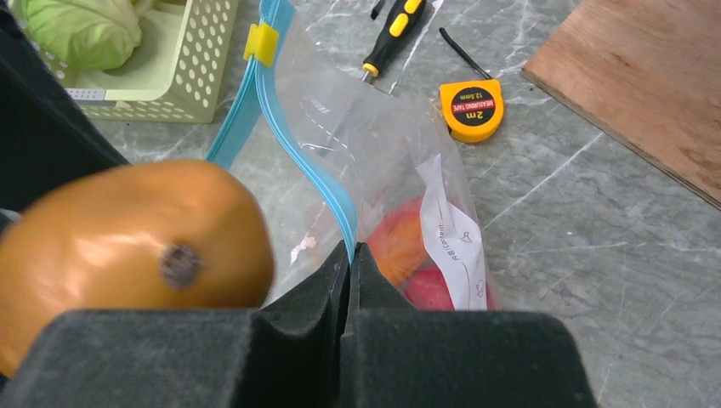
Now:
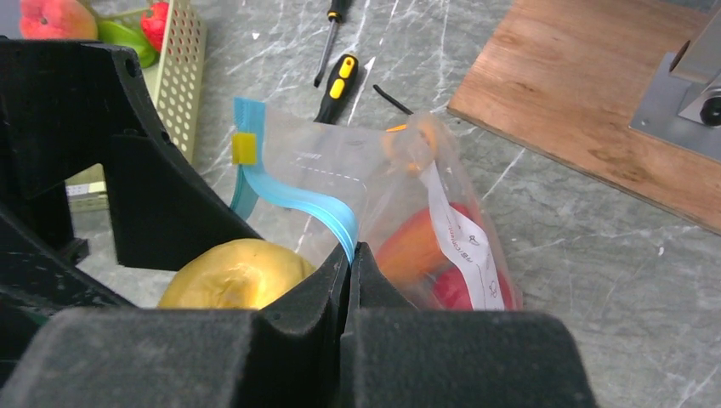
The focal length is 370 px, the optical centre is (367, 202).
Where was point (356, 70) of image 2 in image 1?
[423, 6]
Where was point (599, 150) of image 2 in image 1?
[694, 149]
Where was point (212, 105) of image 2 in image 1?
[251, 21]
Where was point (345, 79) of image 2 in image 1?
[410, 15]
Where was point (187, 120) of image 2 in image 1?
[221, 33]
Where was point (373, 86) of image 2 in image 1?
[439, 29]
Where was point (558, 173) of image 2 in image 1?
[635, 168]
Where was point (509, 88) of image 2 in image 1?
[601, 58]
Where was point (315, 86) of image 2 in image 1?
[372, 18]
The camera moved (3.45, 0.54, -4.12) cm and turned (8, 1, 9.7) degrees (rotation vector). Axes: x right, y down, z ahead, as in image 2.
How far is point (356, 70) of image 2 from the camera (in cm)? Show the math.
Match in image 1: (423, 6)
Lens distortion: small
Without the rotation = (423, 6) rotated by (-8, -1, -9.7) degrees = (386, 63)
Disparity in x = 386 − 356 = 30 px
Pixels from centre = 386 − 367 = 19 px
Depth = (focal length × move right − pixels from centre × move ahead) ÷ disparity = (370 × 3.45 − 19 × (-4.12)) ÷ 30 = (1276.5 − (-78.28)) ÷ 30 = 1354.78 ÷ 30 = 45.2 cm
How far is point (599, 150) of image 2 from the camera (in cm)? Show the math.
Match in image 1: (694, 149)
Lens distortion: small
Without the rotation = (694, 149) rotated by (-8, -1, -9.7) degrees = (668, 149)
Disparity in x = 668 − 599 = 69 px
Pixels from centre = 668 − 367 = 301 px
Depth = (focal length × move right − pixels from centre × move ahead) ÷ disparity = (370 × 3.45 − 301 × (-4.12)) ÷ 69 = (1276.5 − (-1240.12)) ÷ 69 = 2516.62 ÷ 69 = 36.5 cm
